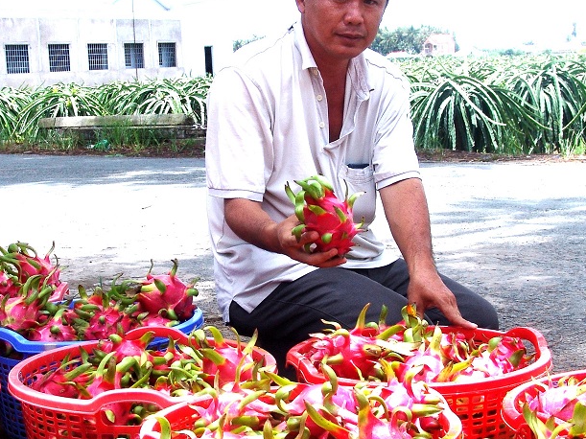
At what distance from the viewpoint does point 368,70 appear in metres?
3.19

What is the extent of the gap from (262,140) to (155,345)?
0.72m

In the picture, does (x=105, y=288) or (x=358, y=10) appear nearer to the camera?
(x=358, y=10)

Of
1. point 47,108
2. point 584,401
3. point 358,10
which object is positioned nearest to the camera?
point 584,401

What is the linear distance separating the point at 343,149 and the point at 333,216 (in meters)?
0.95

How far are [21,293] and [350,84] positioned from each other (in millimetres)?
1289

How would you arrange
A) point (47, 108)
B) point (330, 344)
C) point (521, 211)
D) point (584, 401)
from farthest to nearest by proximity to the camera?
1. point (47, 108)
2. point (521, 211)
3. point (330, 344)
4. point (584, 401)

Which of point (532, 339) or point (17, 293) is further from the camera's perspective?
point (17, 293)

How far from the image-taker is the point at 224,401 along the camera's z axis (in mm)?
1797

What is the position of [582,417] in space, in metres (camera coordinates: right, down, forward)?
(0.51, 0.35, 1.60)

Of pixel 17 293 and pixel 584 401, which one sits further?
pixel 17 293

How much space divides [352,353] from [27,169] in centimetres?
1015

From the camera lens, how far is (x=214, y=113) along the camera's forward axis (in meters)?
2.95

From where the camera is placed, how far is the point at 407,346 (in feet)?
7.09

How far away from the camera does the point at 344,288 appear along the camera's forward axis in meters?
2.79

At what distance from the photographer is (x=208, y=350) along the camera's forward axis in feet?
6.89

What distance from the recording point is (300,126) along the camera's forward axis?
9.83ft

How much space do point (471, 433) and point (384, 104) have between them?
4.76 ft

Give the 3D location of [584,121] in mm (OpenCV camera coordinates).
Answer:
(3560, -1200, 11121)

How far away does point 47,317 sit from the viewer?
2.93 meters

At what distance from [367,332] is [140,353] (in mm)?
596

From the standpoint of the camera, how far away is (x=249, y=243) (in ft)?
9.64

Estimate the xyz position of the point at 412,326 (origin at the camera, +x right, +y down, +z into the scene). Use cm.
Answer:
(31, 27, 234)
